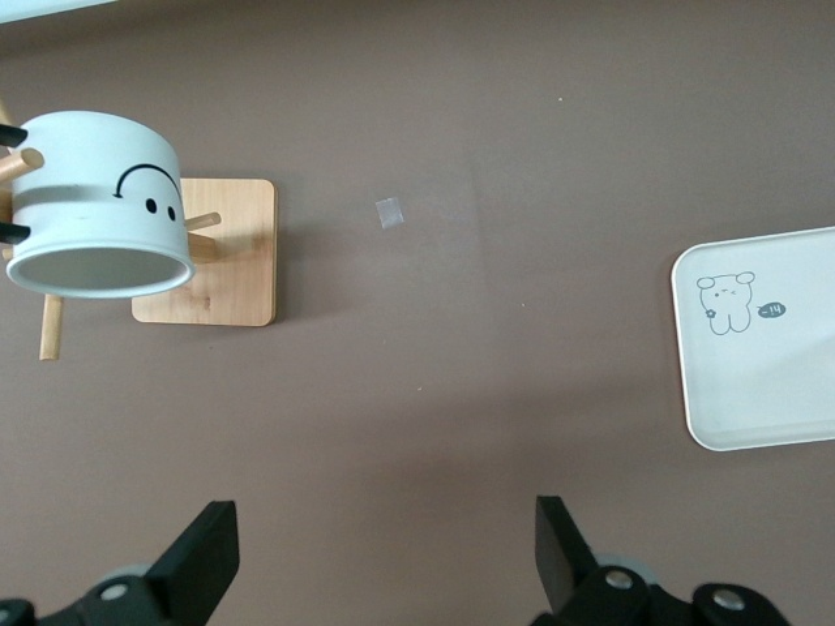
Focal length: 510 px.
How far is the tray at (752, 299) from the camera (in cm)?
54.0
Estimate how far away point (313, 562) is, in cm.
56.8
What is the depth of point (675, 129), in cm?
52.6
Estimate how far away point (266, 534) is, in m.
0.570
